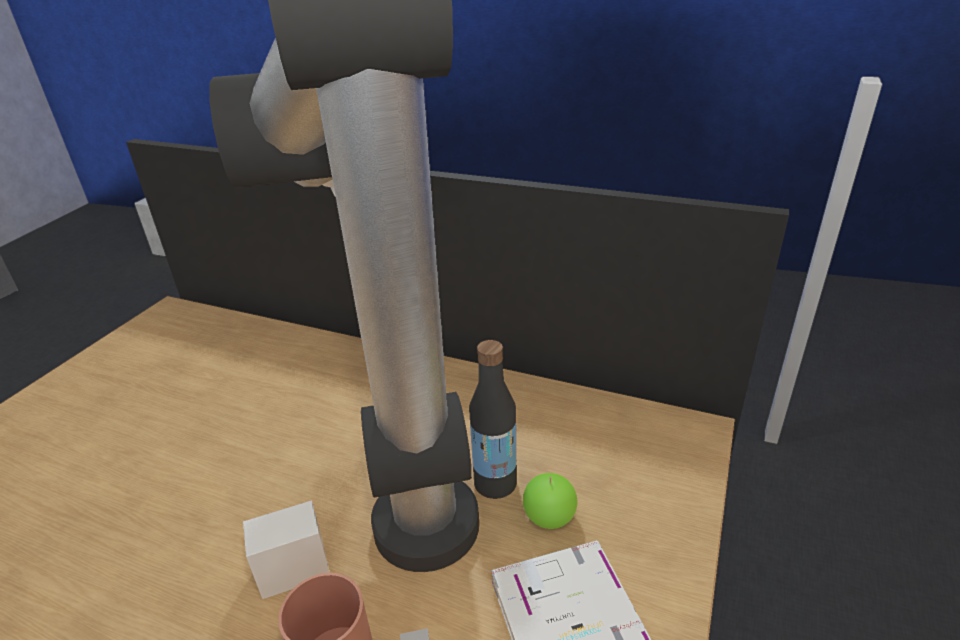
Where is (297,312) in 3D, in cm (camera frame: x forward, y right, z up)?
(128.8, -37.0, 1.5)

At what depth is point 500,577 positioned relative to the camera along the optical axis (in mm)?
737

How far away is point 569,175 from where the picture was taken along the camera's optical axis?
303.4 centimetres

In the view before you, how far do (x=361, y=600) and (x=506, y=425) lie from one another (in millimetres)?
266

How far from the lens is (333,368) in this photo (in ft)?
3.686

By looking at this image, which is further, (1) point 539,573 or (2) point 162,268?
(2) point 162,268

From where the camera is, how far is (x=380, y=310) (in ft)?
1.861

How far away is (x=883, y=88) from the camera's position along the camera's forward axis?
2475 millimetres

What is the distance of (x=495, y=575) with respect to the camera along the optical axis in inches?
29.13

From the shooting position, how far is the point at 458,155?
3146mm

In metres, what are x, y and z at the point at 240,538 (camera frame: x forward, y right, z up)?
(0.824, -0.310, -0.283)

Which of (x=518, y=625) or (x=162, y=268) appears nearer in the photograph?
(x=518, y=625)

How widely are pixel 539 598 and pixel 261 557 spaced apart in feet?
1.035

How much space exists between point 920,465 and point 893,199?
126.5cm

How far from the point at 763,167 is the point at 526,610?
2.567m

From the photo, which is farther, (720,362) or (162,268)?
(162,268)

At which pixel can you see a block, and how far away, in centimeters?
(284, 548), 72.0 centimeters

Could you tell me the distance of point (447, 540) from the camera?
30.17 inches
